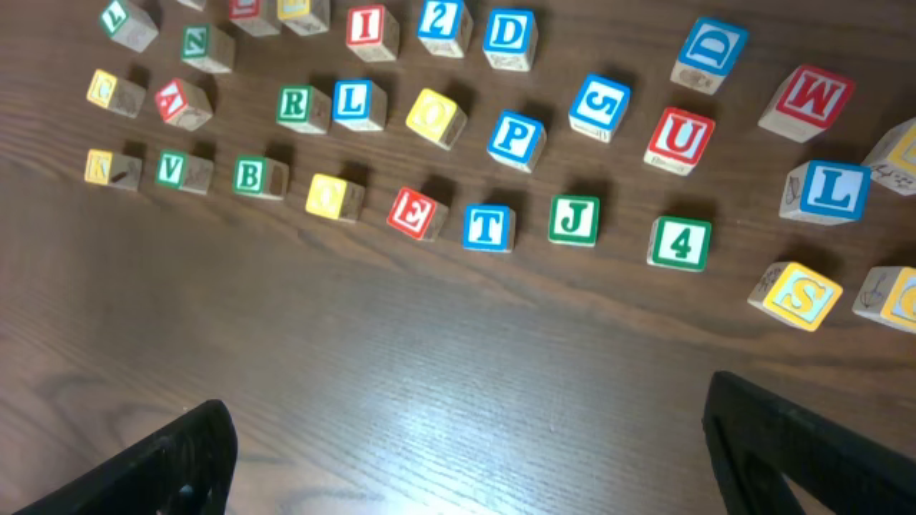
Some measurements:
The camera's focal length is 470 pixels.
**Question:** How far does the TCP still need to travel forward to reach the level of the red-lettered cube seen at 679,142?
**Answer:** 21.4 centimeters

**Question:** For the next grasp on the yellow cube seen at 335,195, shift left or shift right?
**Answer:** Left

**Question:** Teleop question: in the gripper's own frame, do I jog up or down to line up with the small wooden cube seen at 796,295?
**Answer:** Down

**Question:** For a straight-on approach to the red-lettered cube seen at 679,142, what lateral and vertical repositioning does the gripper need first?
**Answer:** 13.6 centimeters right / 1.7 centimeters up

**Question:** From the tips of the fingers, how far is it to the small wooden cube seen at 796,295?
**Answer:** 25.6 centimeters

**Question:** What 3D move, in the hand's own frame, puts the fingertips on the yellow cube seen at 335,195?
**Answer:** 9.0 centimeters left / 3.3 centimeters down / 26.4 centimeters forward

